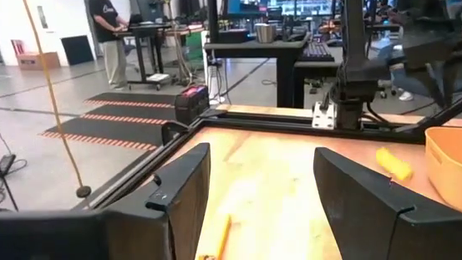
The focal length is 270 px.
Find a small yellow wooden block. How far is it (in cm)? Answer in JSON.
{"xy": [395, 166], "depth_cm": 47.7}
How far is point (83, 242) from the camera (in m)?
0.035
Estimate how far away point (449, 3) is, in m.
0.339
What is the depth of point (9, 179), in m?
2.026
